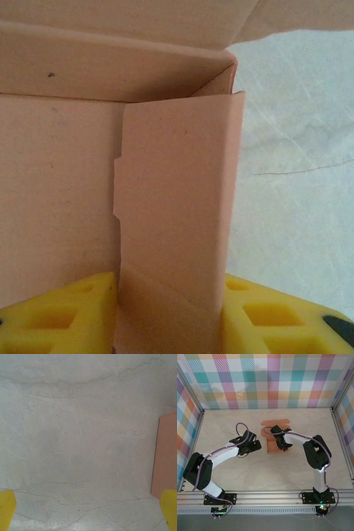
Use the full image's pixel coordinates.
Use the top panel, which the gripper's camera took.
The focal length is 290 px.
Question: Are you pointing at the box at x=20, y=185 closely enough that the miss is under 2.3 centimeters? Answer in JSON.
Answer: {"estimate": false}

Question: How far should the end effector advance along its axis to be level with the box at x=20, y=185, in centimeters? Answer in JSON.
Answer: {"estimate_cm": 1.3}

